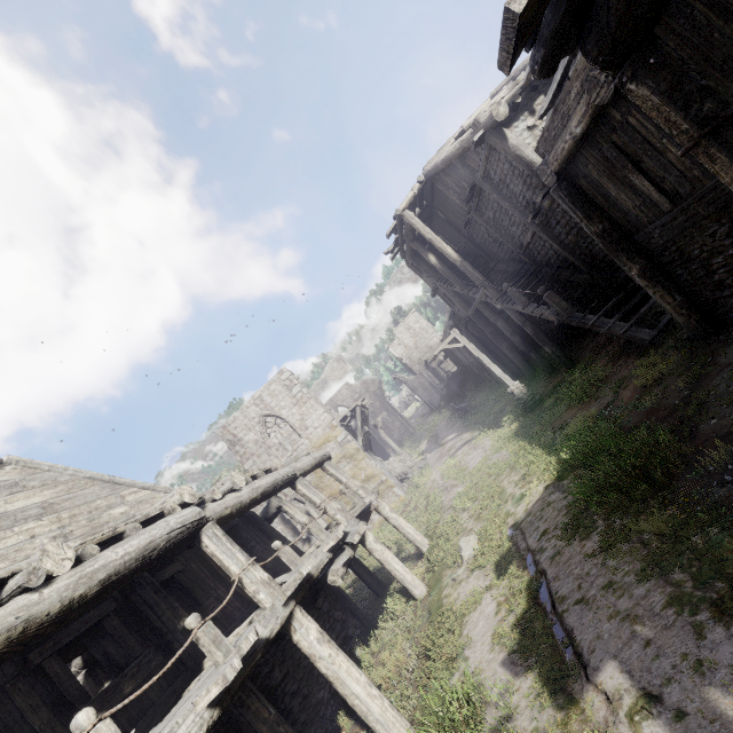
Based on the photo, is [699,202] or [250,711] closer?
[699,202]

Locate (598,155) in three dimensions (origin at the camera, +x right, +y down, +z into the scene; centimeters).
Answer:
(439, -400, 694)

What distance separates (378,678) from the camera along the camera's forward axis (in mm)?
7473

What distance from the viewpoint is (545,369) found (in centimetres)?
1780

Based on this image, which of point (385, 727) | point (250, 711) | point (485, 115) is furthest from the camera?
point (485, 115)

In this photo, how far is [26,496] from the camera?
750cm

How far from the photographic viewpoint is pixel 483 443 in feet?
55.5

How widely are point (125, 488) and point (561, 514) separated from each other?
32.8 feet

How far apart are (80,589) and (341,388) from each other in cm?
4330

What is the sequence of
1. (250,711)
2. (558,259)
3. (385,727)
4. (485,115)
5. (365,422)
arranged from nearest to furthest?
(385,727), (250,711), (485,115), (558,259), (365,422)

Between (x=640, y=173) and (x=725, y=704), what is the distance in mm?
7296

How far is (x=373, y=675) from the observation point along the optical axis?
7930 mm

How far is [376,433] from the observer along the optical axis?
1662 inches

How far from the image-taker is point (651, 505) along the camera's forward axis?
17.2 ft

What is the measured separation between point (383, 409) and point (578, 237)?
36.3 metres

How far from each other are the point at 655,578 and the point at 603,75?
7049 mm

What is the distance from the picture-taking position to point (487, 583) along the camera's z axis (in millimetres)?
7031

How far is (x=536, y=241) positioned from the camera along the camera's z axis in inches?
574

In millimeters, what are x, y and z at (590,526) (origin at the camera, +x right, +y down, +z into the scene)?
(3487, 2488, 5707)

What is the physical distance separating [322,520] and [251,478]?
11902 mm

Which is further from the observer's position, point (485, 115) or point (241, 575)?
point (485, 115)

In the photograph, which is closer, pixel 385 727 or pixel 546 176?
pixel 385 727

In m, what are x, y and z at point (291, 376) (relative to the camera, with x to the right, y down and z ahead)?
(-4.89, 0.63, 23.89)
